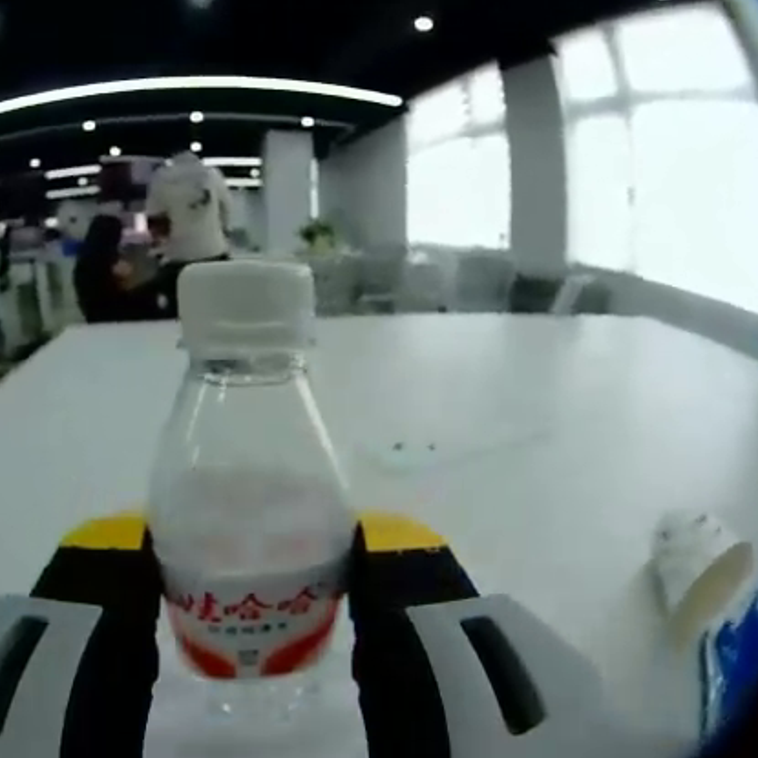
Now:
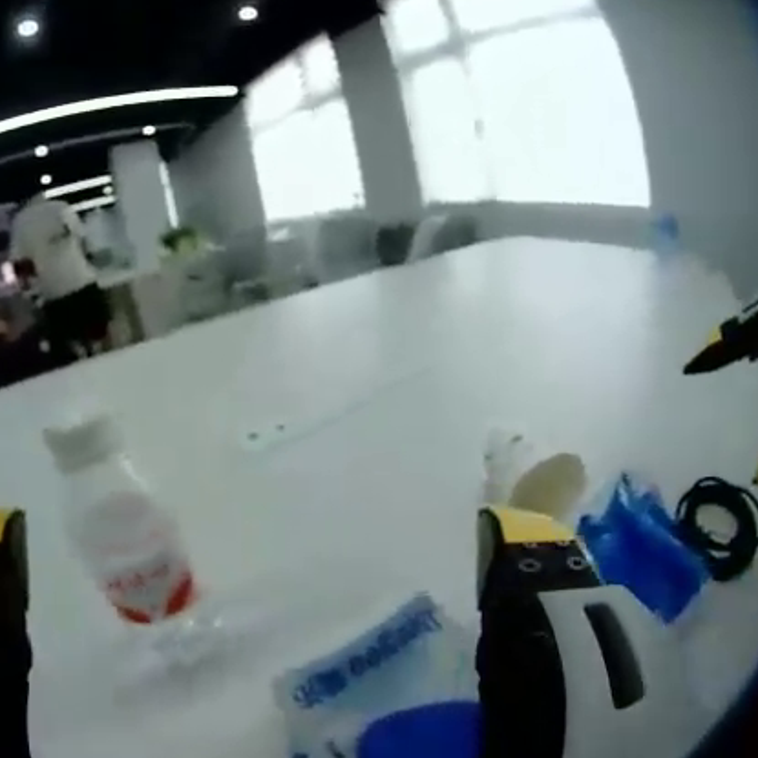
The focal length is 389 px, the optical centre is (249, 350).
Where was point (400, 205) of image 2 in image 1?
[544, 257]
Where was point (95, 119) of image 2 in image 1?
[257, 98]
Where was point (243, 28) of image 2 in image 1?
[415, 40]
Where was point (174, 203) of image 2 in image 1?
[318, 201]
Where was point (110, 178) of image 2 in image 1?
[260, 161]
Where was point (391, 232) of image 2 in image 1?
[528, 282]
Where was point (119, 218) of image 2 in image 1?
[262, 202]
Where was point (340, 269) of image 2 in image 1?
[471, 304]
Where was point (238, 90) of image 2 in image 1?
[402, 102]
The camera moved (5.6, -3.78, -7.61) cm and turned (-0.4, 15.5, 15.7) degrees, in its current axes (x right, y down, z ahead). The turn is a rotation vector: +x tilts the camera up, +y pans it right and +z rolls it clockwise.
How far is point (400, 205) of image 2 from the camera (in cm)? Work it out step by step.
Same point in image 1: (544, 257)
Lens distortion: too large to triangulate
Estimated depth ≈ 272.8 cm
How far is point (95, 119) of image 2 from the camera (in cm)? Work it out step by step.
Same point in image 1: (257, 98)
Lens distortion: too large to triangulate
Estimated depth ≈ 394.8 cm
